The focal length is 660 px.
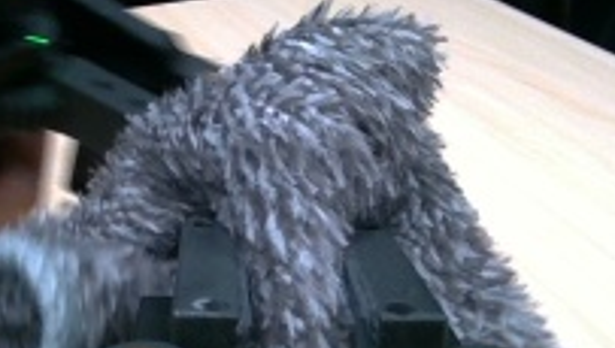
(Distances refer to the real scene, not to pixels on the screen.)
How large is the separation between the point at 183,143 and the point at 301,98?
18mm

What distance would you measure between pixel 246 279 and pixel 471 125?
0.40m

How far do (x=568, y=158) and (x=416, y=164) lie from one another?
36.5 cm

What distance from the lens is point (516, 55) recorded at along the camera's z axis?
56.4 centimetres

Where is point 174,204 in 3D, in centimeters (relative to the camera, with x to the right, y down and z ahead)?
(-1.9, 0.4, 9.3)

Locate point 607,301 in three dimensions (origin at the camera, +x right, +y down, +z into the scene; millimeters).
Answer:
(139, 60, 328)

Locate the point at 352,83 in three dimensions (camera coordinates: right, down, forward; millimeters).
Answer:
(6, -13, 96)

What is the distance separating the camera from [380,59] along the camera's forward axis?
10.0 centimetres

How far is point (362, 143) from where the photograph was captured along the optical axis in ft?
0.30

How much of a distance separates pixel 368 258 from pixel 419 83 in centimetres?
2.9

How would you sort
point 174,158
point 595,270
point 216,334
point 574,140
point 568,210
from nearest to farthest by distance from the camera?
1. point 216,334
2. point 174,158
3. point 595,270
4. point 568,210
5. point 574,140

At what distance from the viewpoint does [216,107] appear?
3.70 inches

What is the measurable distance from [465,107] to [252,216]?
41.3 cm

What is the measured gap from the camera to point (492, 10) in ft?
2.13

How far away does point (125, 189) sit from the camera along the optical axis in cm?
9.4

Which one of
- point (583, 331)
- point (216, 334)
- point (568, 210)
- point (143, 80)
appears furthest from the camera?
point (568, 210)

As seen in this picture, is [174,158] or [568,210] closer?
[174,158]

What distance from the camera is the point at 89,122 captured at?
15.5 cm

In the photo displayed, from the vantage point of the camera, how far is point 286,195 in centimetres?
8.6

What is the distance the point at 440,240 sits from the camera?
0.10 metres

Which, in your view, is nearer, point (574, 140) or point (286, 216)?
point (286, 216)

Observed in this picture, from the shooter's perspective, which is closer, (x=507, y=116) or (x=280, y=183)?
(x=280, y=183)

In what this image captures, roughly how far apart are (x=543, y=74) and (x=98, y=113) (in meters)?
0.45
